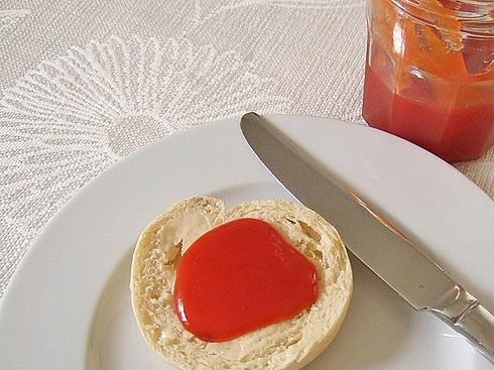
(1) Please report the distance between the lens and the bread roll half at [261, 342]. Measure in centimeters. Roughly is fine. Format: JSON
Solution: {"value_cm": 38}
